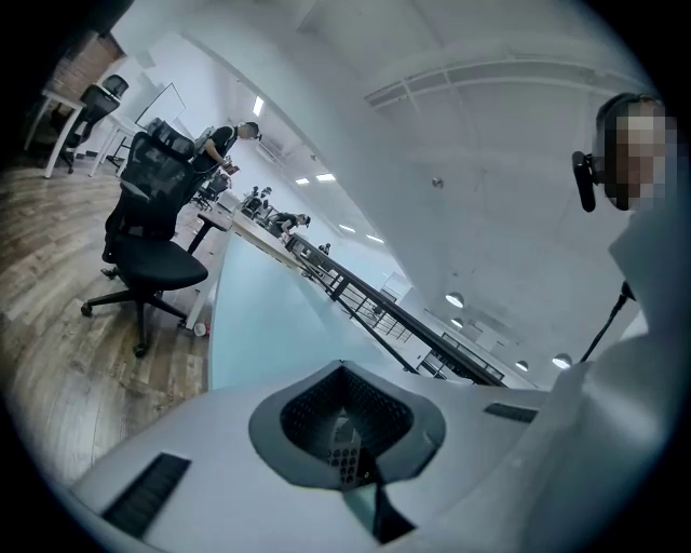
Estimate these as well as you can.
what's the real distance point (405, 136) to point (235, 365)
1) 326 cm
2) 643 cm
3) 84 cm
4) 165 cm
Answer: 1
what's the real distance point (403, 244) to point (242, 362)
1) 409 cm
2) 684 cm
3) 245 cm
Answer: 1
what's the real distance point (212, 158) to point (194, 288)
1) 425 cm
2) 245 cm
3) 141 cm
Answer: 3
